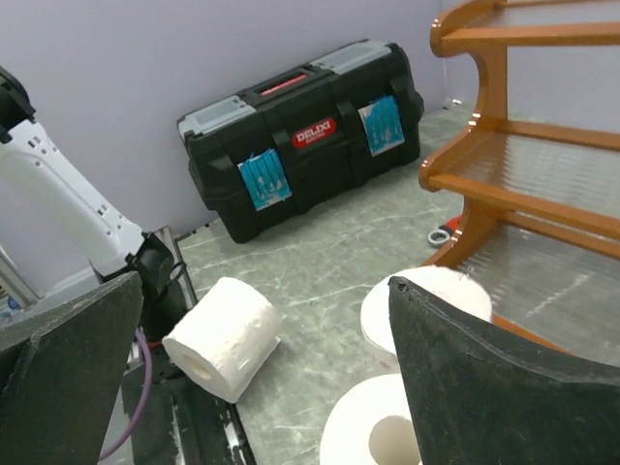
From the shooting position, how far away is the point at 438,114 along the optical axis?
0.95 m

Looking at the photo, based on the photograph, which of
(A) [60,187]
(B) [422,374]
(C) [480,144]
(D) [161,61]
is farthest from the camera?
(D) [161,61]

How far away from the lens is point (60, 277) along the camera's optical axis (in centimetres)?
80.3

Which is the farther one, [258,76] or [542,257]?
[258,76]

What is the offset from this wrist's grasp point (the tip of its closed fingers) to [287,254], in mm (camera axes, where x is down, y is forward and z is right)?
(18, 543, -22)

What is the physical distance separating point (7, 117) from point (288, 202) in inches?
16.93

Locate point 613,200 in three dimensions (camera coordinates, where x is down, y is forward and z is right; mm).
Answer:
(-28, 381, 261)

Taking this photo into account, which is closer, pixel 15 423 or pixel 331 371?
pixel 15 423

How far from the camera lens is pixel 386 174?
0.80 metres

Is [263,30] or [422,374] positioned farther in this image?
[263,30]

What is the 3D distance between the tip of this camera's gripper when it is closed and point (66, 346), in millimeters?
68

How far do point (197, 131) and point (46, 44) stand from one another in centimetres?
28.7

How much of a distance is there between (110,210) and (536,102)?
2.513 feet

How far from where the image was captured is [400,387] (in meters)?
0.33

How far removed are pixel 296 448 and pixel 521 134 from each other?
0.42 meters

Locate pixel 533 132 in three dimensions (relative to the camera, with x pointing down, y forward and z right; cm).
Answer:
(-11.1, 48.4, 24.7)

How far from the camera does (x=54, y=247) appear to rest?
2.546ft

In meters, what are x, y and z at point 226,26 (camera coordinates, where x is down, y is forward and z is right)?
(-0.374, 0.749, -0.154)

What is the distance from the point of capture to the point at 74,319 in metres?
0.10

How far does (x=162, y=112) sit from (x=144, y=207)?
7.65 inches

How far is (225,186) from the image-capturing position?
0.66 meters

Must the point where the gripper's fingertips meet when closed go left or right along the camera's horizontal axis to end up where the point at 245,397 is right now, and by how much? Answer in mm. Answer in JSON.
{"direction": "left", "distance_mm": 60}

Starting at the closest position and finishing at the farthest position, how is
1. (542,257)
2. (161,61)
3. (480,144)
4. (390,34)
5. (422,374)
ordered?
(422,374) → (480,144) → (542,257) → (161,61) → (390,34)

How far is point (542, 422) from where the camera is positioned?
0.06 m

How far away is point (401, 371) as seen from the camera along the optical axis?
13.4 cm

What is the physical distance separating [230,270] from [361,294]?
0.24 meters

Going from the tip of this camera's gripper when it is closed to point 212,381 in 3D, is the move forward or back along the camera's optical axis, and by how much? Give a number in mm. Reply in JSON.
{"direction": "forward", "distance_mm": 328}
